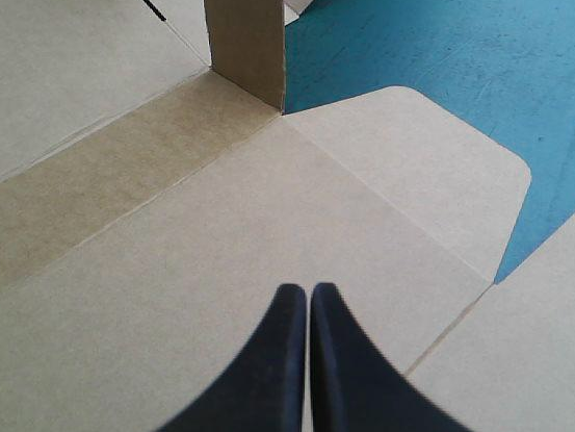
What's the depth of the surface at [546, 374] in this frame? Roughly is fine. 27 cm
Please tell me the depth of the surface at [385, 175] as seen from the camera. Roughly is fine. 34 cm
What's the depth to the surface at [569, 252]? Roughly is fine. 31 cm
